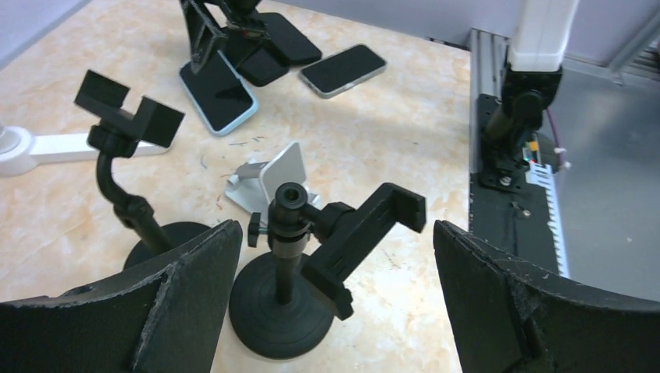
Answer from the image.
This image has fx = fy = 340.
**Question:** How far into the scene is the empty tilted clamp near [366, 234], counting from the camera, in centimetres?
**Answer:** Around 17.0 cm.

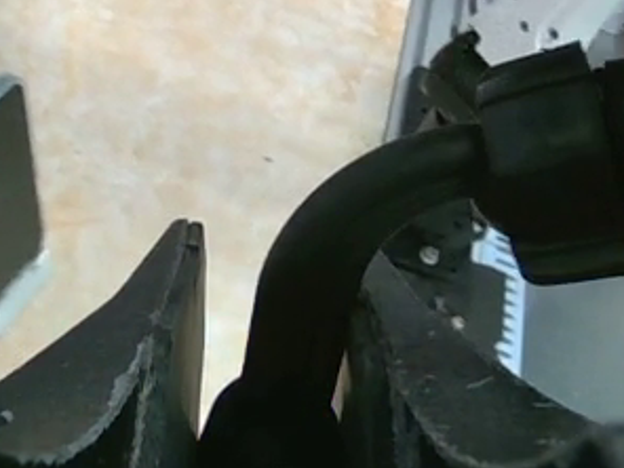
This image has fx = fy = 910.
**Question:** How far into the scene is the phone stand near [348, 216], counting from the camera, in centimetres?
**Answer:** Around 12.8 cm.

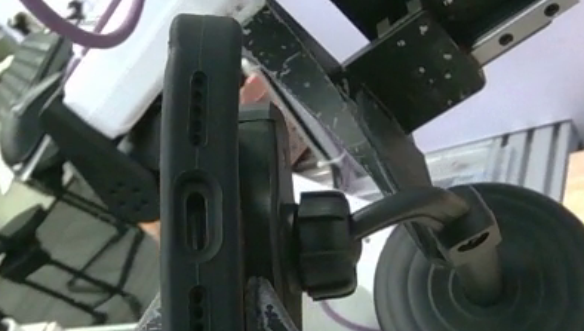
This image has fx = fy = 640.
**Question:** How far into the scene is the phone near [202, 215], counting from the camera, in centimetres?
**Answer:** Around 10.2 cm.

